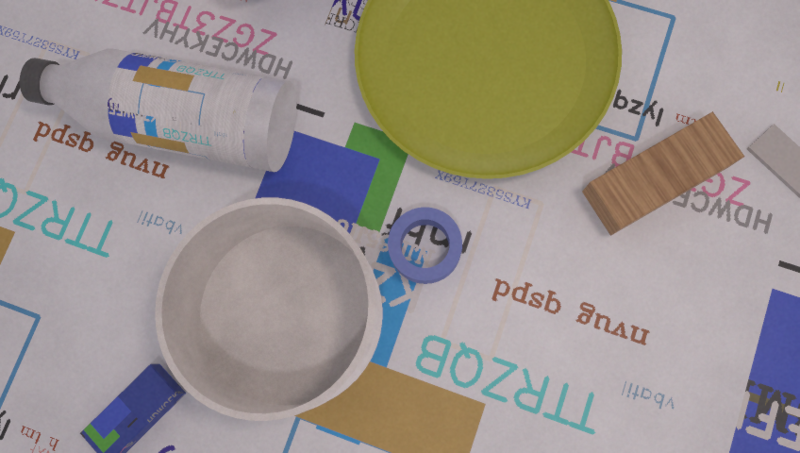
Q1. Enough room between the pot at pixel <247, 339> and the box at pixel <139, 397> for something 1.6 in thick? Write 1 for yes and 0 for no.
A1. 0

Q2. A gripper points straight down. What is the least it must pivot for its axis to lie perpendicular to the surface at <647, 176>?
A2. 0°.

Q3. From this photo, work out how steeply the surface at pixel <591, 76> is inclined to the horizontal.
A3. 26°.

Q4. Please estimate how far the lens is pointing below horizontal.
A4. 78°.

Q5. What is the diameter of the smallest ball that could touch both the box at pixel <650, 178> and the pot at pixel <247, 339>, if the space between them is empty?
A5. 5.9 in.

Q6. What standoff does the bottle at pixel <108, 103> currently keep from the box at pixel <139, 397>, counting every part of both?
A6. 5.4 in.

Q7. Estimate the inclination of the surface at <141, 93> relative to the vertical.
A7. 81°.

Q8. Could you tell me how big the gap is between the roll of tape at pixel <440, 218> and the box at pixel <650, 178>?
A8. 3.5 in.

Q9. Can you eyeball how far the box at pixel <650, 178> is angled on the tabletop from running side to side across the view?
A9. 30°.

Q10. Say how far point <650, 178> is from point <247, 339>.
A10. 11.0 in.

